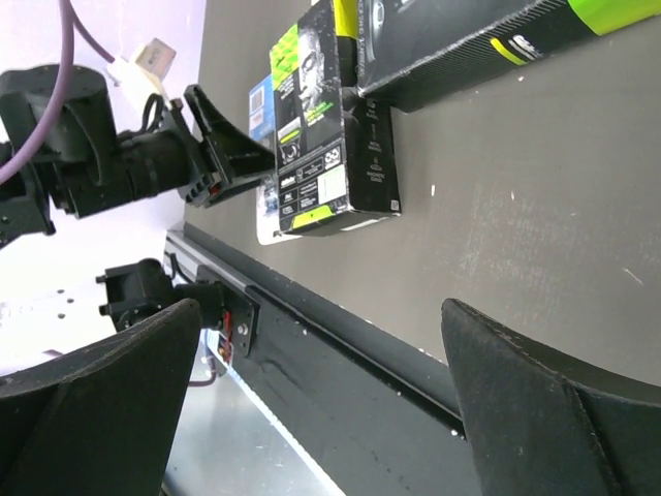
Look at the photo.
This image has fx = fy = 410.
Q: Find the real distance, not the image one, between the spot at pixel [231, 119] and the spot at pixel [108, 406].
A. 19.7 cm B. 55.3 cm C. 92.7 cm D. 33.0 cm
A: B. 55.3 cm
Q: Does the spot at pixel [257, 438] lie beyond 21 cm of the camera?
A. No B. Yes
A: B. Yes
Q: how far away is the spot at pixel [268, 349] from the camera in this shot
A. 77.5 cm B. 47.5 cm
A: B. 47.5 cm
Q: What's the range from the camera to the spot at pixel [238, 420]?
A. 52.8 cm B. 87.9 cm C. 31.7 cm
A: A. 52.8 cm
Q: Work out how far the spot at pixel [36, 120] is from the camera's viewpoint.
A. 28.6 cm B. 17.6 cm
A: A. 28.6 cm
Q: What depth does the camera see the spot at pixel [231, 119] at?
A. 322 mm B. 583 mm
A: B. 583 mm
